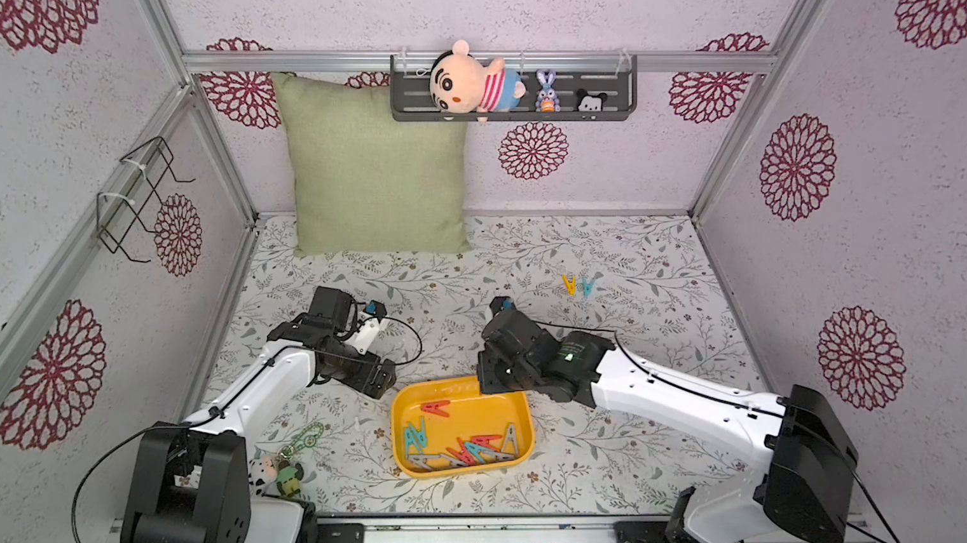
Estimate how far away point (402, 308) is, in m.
1.060
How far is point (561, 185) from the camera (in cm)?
123.1
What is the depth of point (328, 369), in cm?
72.0
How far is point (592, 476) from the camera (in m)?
0.834
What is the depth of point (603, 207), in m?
1.283
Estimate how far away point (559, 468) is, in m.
0.840
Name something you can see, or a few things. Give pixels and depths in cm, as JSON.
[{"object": "teal clothespin", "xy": [475, 451], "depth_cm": 84.5}, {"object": "green cushion pillow", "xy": [409, 173], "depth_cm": 100.1}, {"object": "grey clothespin", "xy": [511, 428], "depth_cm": 87.1}, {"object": "grey clothespin", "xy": [419, 460], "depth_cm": 83.6}, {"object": "plush keychain with green ring", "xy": [289, 472], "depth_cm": 82.0}]
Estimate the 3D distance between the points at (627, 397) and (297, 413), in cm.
63.7
